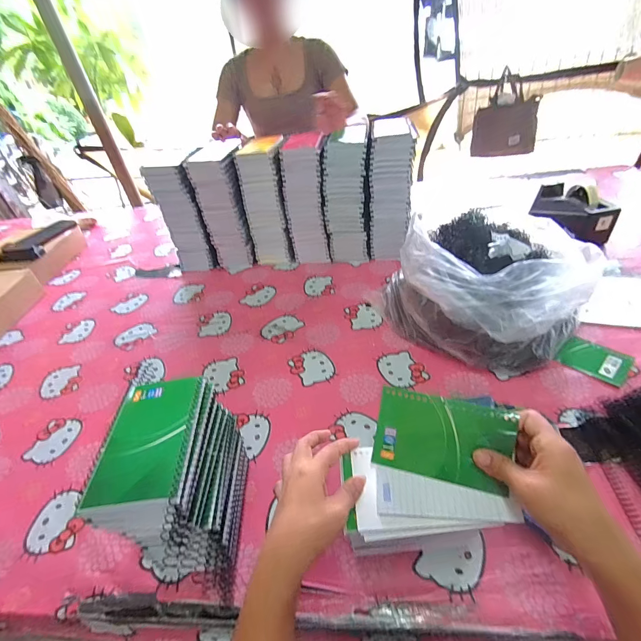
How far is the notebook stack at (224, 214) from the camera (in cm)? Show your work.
Edge pixels: (213, 140), (231, 273)
Actual size ≈ 34.1 cm
Size in pixels = √((231 - 213)² + (273 - 140)²) = 134 px
Focal length ≈ 350 px
Distance from the camera = focal length · actual size / size in pixels = 350 · 34.1 / 134 = 89.1 cm
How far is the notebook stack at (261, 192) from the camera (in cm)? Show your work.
Edge pixels: (258, 138), (270, 265)
Actual size ≈ 32.4 cm
Size in pixels = √((270 - 258)² + (265 - 138)²) = 128 px
Distance from the camera = focal length · actual size / size in pixels = 350 · 32.4 / 128 = 88.6 cm
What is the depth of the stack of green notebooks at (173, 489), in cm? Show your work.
Edge pixels: (165, 381), (165, 584)
Actual size ≈ 22.4 cm
Size in pixels = 584 - 381 = 203 px
Distance from the camera = focal length · actual size / size in pixels = 350 · 22.4 / 203 = 38.6 cm
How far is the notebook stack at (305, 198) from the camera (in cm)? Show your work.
Edge pixels: (302, 133), (308, 263)
Actual size ≈ 32.1 cm
Size in pixels = √((308 - 302)² + (263 - 133)²) = 130 px
Distance from the camera = focal length · actual size / size in pixels = 350 · 32.1 / 130 = 86.4 cm
